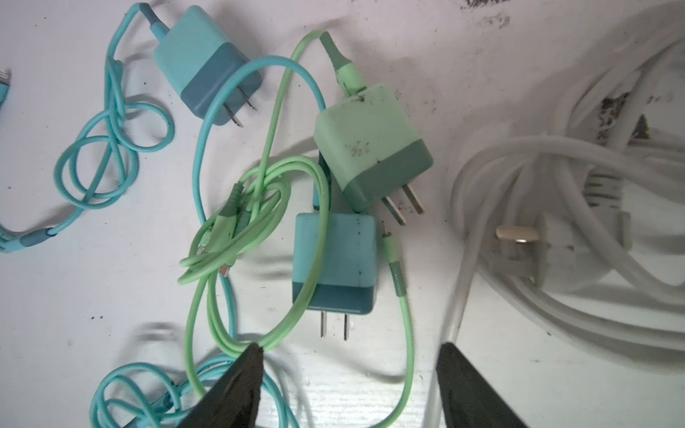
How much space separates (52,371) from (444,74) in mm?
332

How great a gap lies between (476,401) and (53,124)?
12.26 inches

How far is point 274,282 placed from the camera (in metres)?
0.162

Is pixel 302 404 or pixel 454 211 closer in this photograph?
pixel 454 211

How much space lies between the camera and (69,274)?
0.661 ft

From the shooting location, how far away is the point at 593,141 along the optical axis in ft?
0.399

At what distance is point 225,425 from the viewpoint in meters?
0.069

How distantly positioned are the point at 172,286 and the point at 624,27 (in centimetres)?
28.8

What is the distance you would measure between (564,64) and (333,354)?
0.619 feet

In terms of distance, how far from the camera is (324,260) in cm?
12.6

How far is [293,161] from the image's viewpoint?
0.472 ft

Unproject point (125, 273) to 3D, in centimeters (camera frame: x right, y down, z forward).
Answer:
(-15.1, 3.9, 18.9)

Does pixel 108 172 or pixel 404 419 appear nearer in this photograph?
pixel 404 419

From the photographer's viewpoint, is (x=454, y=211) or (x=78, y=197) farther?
(x=78, y=197)

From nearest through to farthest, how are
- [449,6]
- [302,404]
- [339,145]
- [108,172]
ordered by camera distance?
[339,145], [449,6], [302,404], [108,172]

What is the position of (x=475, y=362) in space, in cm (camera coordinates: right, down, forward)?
(6.9, 7.2, 13.5)

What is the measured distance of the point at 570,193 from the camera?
10.4 cm

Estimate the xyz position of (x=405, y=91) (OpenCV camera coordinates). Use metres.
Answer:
(0.035, -0.064, 0.142)

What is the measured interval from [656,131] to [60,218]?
0.373 m

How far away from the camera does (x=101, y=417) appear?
186mm

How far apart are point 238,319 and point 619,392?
0.665 ft

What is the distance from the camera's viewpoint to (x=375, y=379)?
0.484 feet

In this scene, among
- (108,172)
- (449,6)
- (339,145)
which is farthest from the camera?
(108,172)
